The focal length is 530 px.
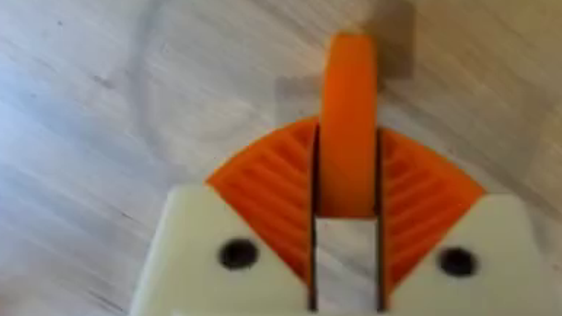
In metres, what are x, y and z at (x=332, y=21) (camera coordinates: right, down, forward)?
(0.023, -0.062, 0.235)

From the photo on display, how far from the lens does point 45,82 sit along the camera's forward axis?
0.883 ft

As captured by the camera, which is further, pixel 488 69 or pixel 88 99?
pixel 88 99

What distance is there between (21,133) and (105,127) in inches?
1.75

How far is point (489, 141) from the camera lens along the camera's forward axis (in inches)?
9.90

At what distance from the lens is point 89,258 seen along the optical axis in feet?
1.043

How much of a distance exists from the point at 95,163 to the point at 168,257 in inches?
6.33

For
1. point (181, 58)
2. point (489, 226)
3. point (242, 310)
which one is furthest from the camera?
point (181, 58)

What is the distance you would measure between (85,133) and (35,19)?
5.9 centimetres

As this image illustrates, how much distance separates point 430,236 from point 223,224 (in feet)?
0.192

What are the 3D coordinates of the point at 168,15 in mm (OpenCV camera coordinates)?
(-51, -65, 244)

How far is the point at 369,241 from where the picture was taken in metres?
0.286

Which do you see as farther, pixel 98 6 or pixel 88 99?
pixel 88 99

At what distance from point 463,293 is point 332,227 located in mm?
156

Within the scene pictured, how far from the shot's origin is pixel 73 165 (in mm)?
290

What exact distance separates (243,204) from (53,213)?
0.182m

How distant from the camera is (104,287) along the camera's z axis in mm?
327

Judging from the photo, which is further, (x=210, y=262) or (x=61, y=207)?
(x=61, y=207)

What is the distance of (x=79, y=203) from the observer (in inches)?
11.85

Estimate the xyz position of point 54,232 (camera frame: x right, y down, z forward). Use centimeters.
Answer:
(-12.4, 4.0, 31.2)

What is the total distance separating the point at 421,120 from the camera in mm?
251

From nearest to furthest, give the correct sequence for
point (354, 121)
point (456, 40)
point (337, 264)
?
point (354, 121) < point (456, 40) < point (337, 264)

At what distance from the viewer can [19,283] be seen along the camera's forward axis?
33.4 centimetres
